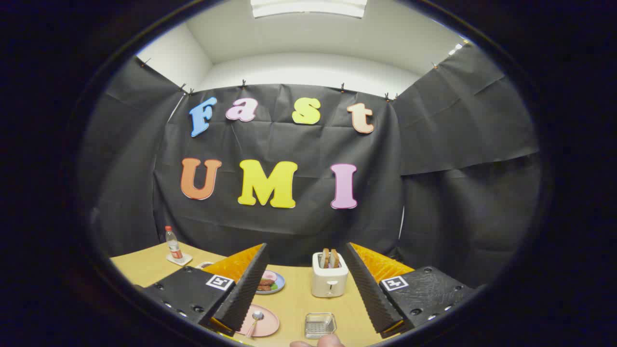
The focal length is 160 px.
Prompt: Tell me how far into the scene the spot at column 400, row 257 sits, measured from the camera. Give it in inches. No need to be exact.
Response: 30

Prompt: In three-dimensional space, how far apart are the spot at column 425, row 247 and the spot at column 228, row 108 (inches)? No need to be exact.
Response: 66

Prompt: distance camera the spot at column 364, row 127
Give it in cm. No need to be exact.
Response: 105

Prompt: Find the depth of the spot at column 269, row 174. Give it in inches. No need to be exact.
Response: 35

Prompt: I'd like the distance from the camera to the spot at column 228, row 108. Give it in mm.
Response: 935

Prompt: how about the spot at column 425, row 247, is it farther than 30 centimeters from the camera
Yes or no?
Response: yes

